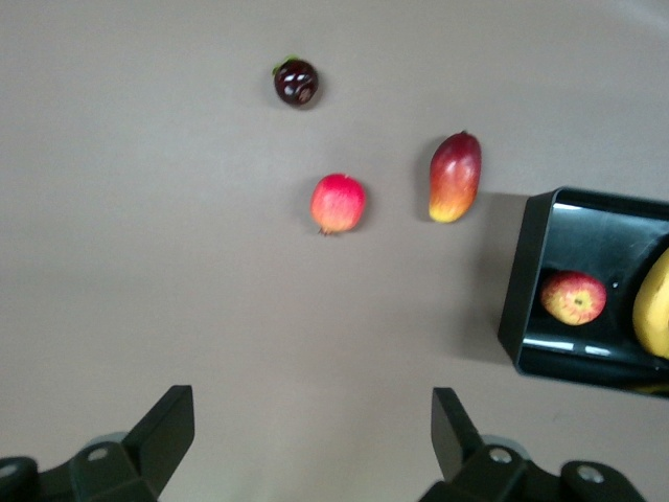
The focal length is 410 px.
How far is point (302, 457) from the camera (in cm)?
65.9
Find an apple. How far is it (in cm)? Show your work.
Pixel: (572, 295)
Edges: (560, 321), (584, 273)
Apparent span = sqrt((584 - 560)^2 + (321 - 273)^2) = 54 px
Real span ≈ 7.1 cm
Depth = focal length * real span / apparent span = 410 * 7.1 / 54 = 53.9 cm
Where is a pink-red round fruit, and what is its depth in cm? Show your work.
Pixel: (338, 199)
Edges: (338, 174), (338, 231)
Apparent span = 231 - 174 = 57 px
Real span ≈ 7.6 cm
Depth = focal length * real span / apparent span = 410 * 7.6 / 57 = 54.7 cm
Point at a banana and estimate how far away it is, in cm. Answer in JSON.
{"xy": [651, 302], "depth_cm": 54.9}
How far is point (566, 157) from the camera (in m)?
0.57
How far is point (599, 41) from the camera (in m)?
0.55
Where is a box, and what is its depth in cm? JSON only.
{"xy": [607, 235], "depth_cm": 58.1}
